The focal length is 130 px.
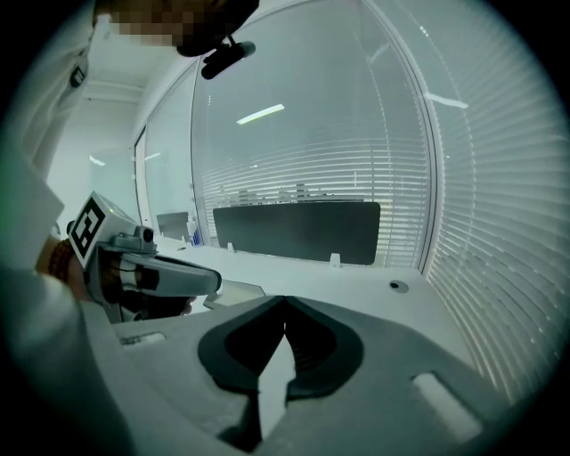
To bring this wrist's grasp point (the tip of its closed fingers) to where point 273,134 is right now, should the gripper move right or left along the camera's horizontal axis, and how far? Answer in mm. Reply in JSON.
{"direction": "left", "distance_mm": 44}

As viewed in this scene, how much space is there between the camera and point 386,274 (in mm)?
419

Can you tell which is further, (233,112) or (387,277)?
(233,112)

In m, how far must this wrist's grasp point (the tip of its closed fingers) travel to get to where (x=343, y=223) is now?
0.435

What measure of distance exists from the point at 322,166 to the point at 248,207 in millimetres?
381

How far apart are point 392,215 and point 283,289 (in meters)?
0.460

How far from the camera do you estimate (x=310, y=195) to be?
0.510 m

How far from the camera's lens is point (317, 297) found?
1.245 ft

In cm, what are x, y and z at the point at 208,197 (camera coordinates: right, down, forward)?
(-46.6, -18.7, 73.8)

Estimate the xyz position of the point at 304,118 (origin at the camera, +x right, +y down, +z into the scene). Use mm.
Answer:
(72, -435, 440)

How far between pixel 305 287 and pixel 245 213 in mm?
433

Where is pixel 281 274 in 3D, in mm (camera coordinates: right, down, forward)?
(-16, 182, 506)

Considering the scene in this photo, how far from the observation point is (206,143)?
65.6cm

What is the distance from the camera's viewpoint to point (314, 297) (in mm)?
376

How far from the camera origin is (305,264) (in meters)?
0.563

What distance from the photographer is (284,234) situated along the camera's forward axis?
582mm

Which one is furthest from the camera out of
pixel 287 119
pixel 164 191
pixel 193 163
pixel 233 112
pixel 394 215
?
pixel 164 191

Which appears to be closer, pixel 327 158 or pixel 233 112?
pixel 327 158

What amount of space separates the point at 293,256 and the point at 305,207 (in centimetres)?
23.0

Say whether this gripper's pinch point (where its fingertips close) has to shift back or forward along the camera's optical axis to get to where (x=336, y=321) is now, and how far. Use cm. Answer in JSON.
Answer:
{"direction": "back", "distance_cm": 4.5}

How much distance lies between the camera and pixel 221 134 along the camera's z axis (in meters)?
0.601

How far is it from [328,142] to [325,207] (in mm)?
242

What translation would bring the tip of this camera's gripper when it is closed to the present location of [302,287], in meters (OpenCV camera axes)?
(0.062, 0.146, 0.322)

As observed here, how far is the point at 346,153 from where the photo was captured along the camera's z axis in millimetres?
421

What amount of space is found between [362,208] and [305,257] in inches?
11.97

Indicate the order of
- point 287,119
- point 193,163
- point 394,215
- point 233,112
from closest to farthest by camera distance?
point 394,215 → point 287,119 → point 233,112 → point 193,163
